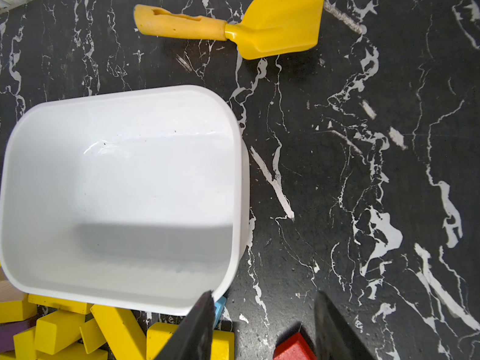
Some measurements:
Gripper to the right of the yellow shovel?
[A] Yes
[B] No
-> [B]
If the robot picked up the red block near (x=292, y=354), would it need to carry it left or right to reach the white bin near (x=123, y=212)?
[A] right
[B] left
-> [B]
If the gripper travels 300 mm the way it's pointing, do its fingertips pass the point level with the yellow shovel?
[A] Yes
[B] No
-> [A]
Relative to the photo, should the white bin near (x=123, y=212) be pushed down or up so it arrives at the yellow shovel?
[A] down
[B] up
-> [B]
